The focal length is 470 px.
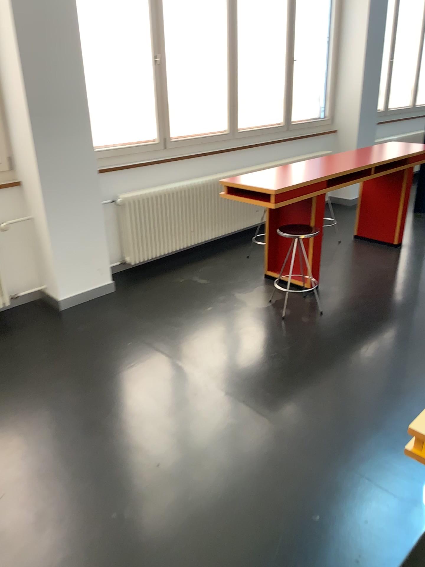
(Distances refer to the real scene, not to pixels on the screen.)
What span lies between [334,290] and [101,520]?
2493 mm

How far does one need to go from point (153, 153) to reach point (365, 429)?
114 inches

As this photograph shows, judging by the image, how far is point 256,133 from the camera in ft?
16.3

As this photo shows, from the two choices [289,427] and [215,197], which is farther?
[215,197]

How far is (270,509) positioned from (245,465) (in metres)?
0.24

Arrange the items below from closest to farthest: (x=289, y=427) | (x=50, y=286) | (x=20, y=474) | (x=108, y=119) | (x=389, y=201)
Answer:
(x=20, y=474), (x=289, y=427), (x=50, y=286), (x=108, y=119), (x=389, y=201)

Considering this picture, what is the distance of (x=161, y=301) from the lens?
3588 millimetres

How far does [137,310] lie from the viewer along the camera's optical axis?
3.46 meters

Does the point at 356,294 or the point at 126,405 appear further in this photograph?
the point at 356,294

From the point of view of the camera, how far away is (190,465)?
204cm

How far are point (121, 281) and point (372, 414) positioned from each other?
231cm

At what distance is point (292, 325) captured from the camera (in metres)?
3.19

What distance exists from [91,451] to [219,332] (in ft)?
4.09

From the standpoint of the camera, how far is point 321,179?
11.1ft

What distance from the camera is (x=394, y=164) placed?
3943mm

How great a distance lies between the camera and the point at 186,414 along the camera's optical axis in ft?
7.72

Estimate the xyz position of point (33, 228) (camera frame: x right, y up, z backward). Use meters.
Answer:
(-1.30, 0.36, -3.43)

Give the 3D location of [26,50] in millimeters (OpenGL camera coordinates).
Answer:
(-1119, 1369, -2848)

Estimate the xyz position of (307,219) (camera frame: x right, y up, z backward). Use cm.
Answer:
(71, 43, -349)

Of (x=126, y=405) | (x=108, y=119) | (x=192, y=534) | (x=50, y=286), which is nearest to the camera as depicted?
(x=192, y=534)

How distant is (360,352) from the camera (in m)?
2.84

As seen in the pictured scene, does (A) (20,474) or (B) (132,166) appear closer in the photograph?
(A) (20,474)

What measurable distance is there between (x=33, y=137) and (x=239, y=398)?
2.08 meters
